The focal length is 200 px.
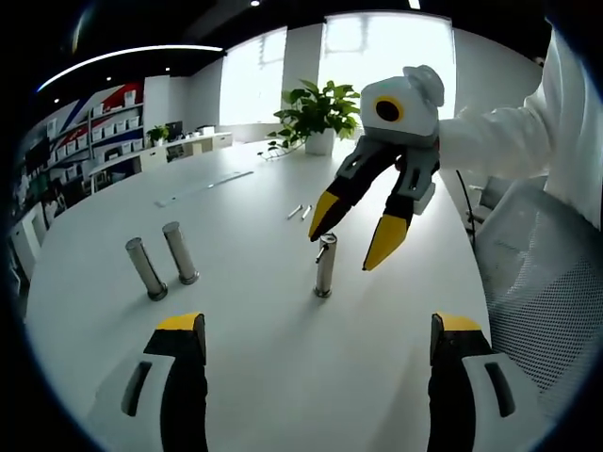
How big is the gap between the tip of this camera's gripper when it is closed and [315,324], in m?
0.047

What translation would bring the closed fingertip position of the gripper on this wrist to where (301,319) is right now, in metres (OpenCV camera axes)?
(-0.015, 0.020, 0.045)

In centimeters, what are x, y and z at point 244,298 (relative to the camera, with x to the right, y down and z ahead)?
(-6.7, 6.6, 17.5)

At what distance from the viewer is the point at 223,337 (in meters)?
0.134

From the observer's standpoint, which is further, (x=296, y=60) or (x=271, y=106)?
(x=271, y=106)

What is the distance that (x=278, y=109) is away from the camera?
9.160ft

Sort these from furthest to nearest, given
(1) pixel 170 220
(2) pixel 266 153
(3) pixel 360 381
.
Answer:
(2) pixel 266 153
(1) pixel 170 220
(3) pixel 360 381

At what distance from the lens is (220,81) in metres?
2.996

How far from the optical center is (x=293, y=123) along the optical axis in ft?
2.537

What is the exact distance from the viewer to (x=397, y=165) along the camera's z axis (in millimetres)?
191

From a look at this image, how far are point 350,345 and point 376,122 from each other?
0.201m

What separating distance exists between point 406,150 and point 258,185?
0.354 meters

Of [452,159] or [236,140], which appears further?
[236,140]

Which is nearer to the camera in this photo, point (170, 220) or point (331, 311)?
point (331, 311)

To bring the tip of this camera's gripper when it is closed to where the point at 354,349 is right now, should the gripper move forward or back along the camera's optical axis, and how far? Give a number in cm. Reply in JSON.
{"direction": "forward", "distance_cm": 2.1}

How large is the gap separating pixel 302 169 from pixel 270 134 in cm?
36.5

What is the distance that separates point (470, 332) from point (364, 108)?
0.641 feet

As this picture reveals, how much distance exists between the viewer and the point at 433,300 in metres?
0.180

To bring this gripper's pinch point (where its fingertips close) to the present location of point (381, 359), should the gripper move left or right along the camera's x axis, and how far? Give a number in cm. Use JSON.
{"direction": "right", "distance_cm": 5.0}

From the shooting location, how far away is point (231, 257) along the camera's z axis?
0.224 meters

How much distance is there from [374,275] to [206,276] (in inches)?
7.40

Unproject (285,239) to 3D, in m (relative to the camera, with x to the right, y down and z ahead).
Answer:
(-0.038, 0.013, 0.266)

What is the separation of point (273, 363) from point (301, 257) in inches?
5.25

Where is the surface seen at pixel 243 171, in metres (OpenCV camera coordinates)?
(-0.212, -0.174, 0.556)

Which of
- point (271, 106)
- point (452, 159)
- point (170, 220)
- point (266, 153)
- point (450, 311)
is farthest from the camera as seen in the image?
point (271, 106)

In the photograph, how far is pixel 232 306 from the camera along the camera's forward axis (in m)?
0.164

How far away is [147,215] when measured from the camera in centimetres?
30.0
